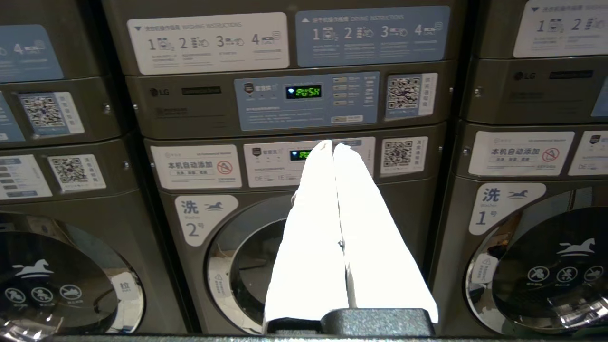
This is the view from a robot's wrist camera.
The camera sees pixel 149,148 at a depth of 0.671m.
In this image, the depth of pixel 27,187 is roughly 0.705m.
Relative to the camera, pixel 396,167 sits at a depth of 0.715m.
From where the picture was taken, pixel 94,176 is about 0.704m away.
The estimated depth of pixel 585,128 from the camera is 0.640m.
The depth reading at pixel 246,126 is 0.639m.
